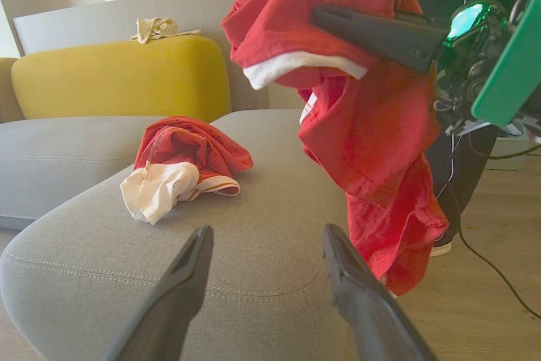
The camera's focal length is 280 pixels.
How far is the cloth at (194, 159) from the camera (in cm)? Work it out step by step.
True size ≈ 20.6 cm
Endpoints: (120, 185), (237, 144)
Size in pixels = √((237 − 120)² + (185 − 144)²) = 124 px
Depth = focal length × true size / size in pixels = 280 × 20.6 / 124 = 46.5 cm
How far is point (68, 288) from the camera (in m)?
0.388
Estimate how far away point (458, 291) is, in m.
0.772
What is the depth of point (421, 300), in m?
0.752
